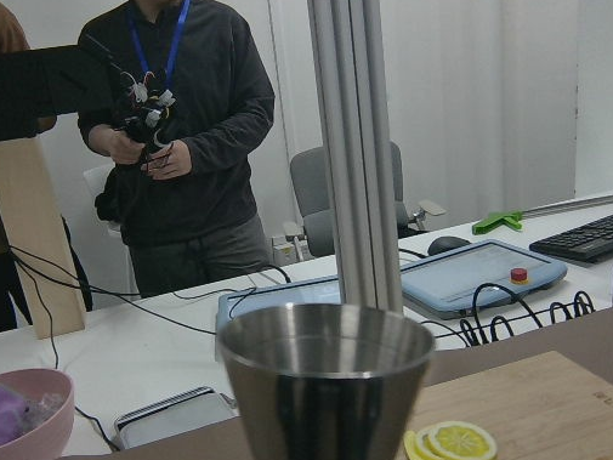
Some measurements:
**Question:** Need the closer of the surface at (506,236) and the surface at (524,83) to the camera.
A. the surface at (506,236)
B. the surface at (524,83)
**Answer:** A

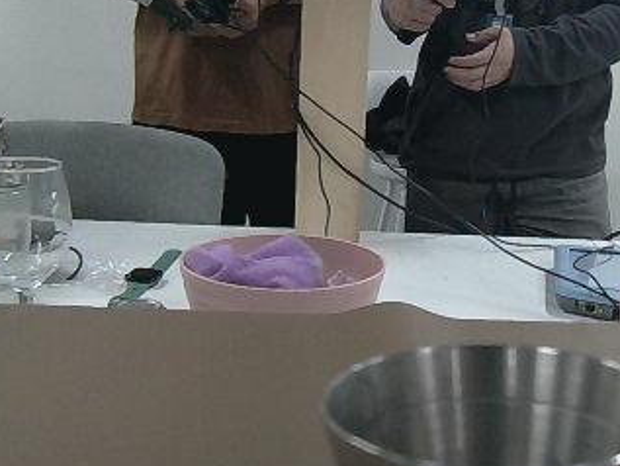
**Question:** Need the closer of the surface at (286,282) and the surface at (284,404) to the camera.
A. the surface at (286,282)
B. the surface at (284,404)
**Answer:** B

